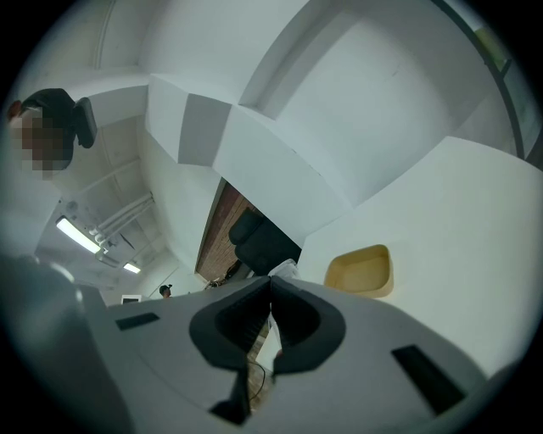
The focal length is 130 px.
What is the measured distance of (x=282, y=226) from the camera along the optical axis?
2.490 feet

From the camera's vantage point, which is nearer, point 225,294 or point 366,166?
point 225,294

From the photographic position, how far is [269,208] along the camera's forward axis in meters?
0.73

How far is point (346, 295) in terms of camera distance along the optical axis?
67 mm

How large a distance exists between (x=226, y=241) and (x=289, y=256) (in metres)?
1.06

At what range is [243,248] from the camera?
1.04 metres

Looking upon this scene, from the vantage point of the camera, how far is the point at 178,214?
1.65 metres

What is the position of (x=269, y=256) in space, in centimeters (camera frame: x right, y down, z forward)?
(-0.5, 31.9, 95.2)

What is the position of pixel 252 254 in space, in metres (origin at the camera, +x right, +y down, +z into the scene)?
(-0.144, 0.326, 1.011)

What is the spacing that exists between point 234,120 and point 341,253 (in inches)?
27.97

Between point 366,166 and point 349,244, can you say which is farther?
point 366,166

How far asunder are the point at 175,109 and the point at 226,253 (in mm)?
1900

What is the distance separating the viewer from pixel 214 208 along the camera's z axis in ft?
4.02

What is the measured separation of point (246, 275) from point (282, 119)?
135.1 cm

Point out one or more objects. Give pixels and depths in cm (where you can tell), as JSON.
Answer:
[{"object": "yellow tray", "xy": [361, 270], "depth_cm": 26.4}, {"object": "white table", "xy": [475, 220]}]

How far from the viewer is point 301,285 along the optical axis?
8.7cm

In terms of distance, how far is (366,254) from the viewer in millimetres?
262
